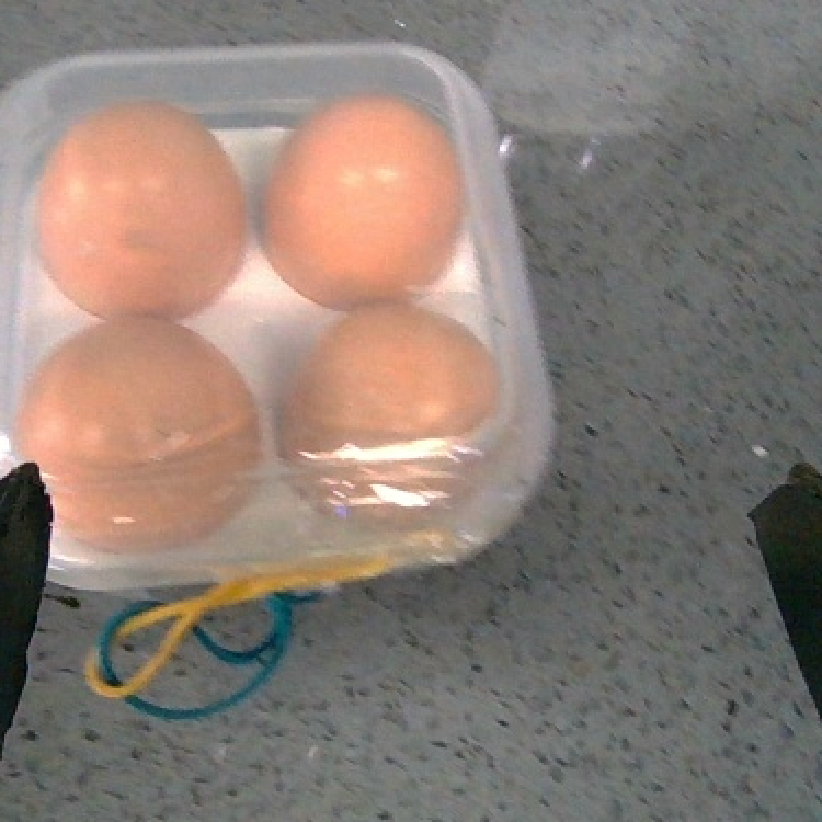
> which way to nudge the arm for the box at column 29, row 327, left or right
left
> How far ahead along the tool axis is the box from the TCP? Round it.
0.05m
